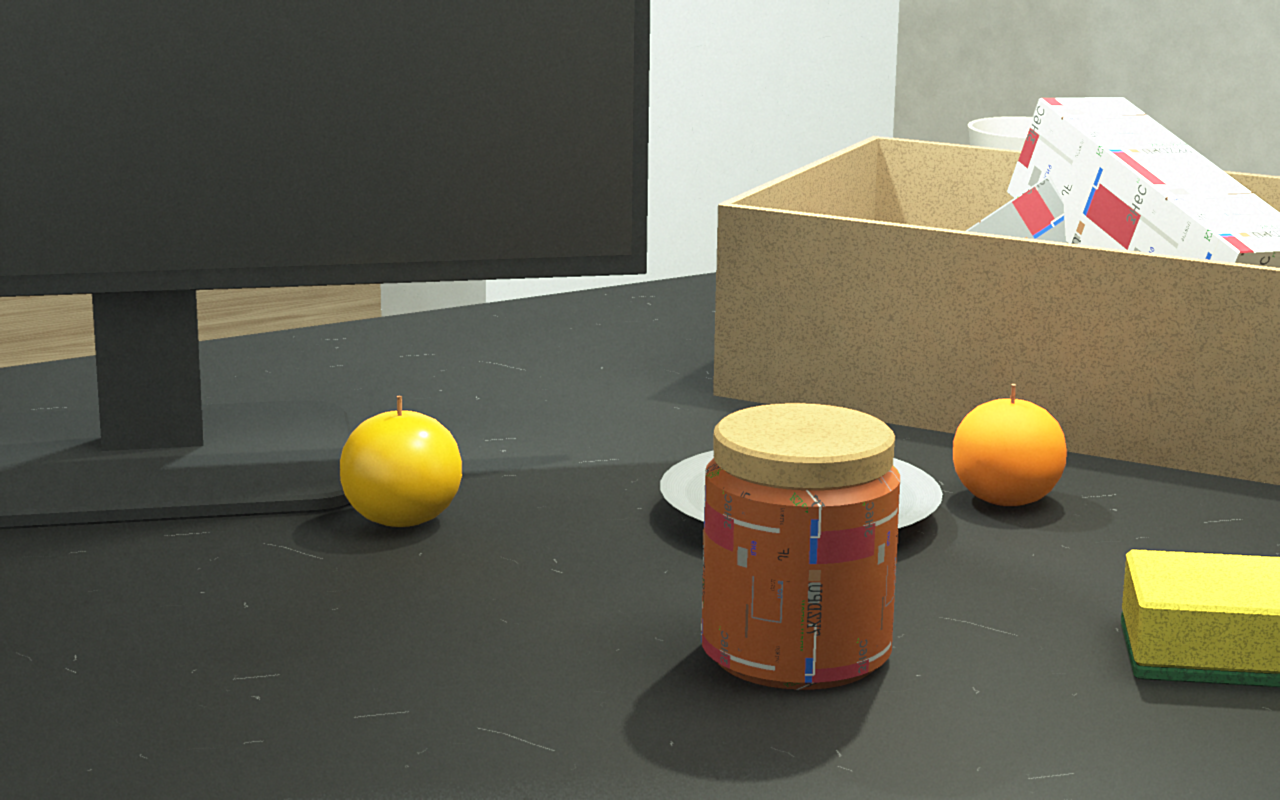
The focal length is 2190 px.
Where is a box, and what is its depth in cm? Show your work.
Location: (1141, 186)
Opposite edges: (1018, 161), (1245, 188)
Size in pixels = √((1245 - 1018)² + (188 - 161)²) = 229 px
Physical size ≈ 14.4 cm
Distance from the camera = focal length · physical size / size in pixels = 2190 · 14.4 / 229 = 137.7 cm
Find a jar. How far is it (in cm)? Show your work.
Location: (800, 545)
Opposite edges: (795, 688), (805, 404)
Size in pixels = √((805 - 795)² + (688 - 404)²) = 284 px
Physical size ≈ 12.6 cm
Distance from the camera = focal length · physical size / size in pixels = 2190 · 12.6 / 284 = 97.2 cm
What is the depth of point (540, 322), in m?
1.508
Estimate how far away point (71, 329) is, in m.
4.202
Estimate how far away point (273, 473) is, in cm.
117.2
